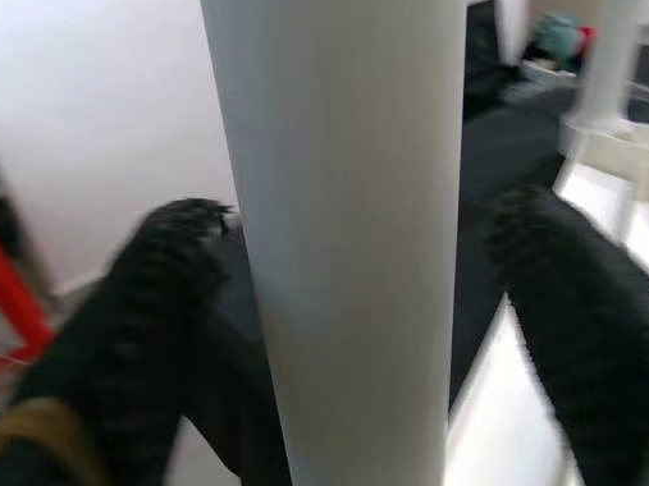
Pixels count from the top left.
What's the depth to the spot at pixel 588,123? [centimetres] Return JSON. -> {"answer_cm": 51.3}
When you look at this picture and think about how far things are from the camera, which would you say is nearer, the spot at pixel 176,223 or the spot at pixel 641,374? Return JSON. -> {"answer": "spot at pixel 641,374"}
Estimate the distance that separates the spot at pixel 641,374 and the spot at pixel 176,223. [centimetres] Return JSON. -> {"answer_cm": 7.0}
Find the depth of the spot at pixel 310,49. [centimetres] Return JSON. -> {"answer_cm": 5.9}
